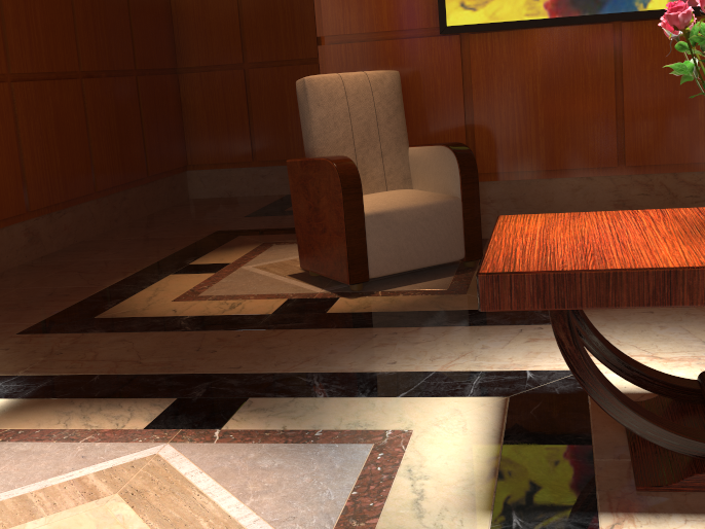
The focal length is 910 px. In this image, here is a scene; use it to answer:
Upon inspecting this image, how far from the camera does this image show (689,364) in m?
2.81

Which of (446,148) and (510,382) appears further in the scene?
(446,148)

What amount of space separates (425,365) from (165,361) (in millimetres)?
951

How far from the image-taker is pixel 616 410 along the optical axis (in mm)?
2067

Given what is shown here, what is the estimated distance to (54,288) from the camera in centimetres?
467

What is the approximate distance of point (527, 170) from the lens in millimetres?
4878

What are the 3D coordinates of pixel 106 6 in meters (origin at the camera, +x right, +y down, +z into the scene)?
(-1.71, -1.79, 6.34)

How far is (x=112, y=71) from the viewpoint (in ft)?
21.2

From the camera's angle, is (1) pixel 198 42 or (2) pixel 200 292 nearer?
(2) pixel 200 292

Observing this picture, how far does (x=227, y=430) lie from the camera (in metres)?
2.62

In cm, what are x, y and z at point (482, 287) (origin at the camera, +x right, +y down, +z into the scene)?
(28, 5, 192)

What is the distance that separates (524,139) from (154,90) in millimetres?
3376

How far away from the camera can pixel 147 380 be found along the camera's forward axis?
3.12m

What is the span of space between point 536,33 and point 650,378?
9.09ft

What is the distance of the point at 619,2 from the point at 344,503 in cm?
334

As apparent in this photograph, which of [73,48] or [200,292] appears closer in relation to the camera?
[200,292]

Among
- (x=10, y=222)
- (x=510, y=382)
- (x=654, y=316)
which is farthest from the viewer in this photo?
(x=10, y=222)

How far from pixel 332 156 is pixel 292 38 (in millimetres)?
3447

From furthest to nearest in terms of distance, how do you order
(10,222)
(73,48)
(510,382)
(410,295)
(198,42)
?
(198,42), (73,48), (10,222), (410,295), (510,382)

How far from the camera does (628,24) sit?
15.1 ft

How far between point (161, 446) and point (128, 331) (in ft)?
4.16

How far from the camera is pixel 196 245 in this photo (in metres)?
5.55

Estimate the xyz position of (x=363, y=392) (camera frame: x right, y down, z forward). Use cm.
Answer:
(3, 39, 282)
